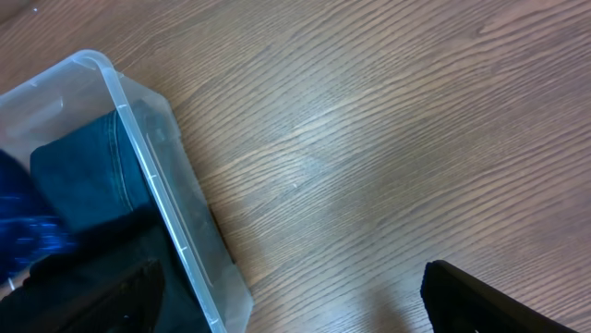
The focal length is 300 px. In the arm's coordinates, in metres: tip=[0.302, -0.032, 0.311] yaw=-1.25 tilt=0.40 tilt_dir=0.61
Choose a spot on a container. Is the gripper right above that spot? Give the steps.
Container: pixel (80, 89)
Where the gripper would land: (322, 179)
Offset right in the picture ≈ -0.287 m
Offset up in the picture ≈ 0.112 m
Picture right, in the arm's axes = (cos(yaw), sin(yaw)) = (cos(-1.25), sin(-1.25)) = (0.315, -0.949)
Picture up, in the arm's axes = (-sin(yaw), cos(yaw)) = (0.949, 0.315)
Move = offset right × picture right + offset up × picture up = -0.287 × (0.315, -0.949) + 0.112 × (0.949, 0.315) = (0.016, 0.308) m
Target = tip + move = (0.302, -0.032) + (0.016, 0.308) = (0.318, 0.276) m
Length of the move = √(0.016² + 0.308²) = 0.308 m
Lined up (within 0.02 m)? 0.308 ≥ 0.02, so no
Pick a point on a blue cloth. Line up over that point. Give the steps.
Blue cloth: pixel (87, 175)
Where the gripper would land: (322, 179)
Offset right in the picture ≈ -0.297 m
Offset up in the picture ≈ 0.007 m
Picture right, in the arm's axes = (cos(yaw), sin(yaw)) = (cos(-1.25), sin(-1.25)) = (0.315, -0.949)
Picture up, in the arm's axes = (-sin(yaw), cos(yaw)) = (0.949, 0.315)
Move = offset right × picture right + offset up × picture up = -0.297 × (0.315, -0.949) + 0.007 × (0.949, 0.315) = (-0.087, 0.284) m
Target = tip + move = (0.302, -0.032) + (-0.087, 0.284) = (0.215, 0.252) m
Length of the move = √((-0.087)² + 0.284²) = 0.297 m
Lined up to begin with (within 0.02 m)? 0.297 ≥ 0.02, so no
